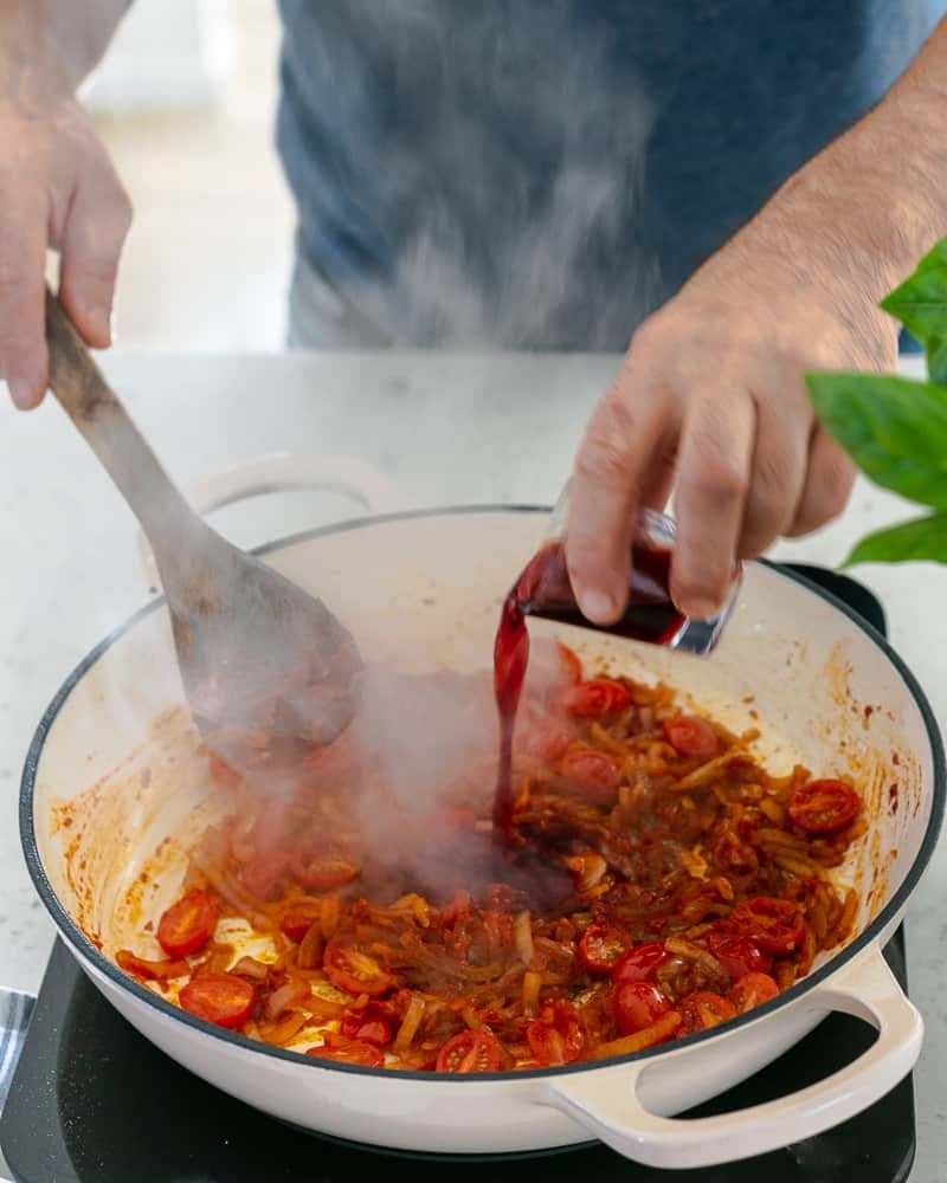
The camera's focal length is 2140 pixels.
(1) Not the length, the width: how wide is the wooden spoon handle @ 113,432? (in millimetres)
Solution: 18 mm
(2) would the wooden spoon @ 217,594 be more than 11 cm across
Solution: no
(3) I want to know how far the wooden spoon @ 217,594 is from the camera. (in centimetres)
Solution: 81.4 cm
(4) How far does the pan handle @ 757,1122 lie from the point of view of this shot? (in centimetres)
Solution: 60.1 cm
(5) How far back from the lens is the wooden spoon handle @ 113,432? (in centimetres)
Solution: 80.2 cm
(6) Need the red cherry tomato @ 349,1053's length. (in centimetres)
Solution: 2.5 cm
